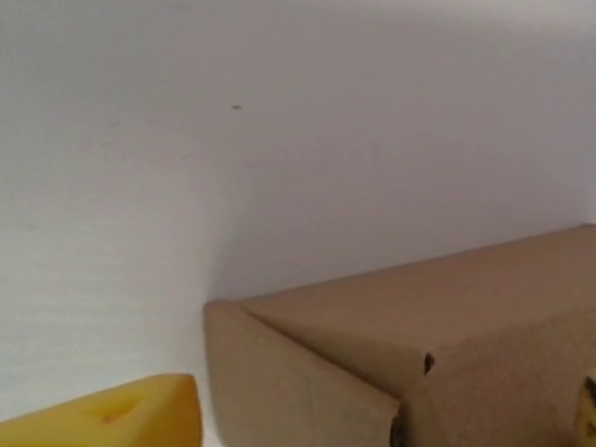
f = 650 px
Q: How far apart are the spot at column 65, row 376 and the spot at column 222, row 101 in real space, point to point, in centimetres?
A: Looks like 8.0 centimetres.
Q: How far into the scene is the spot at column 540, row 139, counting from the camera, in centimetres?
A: Maybe 22.6 centimetres.
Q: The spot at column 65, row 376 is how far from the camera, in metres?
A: It's roughly 0.172 metres from the lens.
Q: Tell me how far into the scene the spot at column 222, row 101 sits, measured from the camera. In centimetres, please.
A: It's about 17.9 centimetres away.
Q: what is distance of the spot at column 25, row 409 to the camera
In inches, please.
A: It's roughly 6.7 inches from the lens.
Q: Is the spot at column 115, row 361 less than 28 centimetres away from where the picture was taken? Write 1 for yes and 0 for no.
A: 1
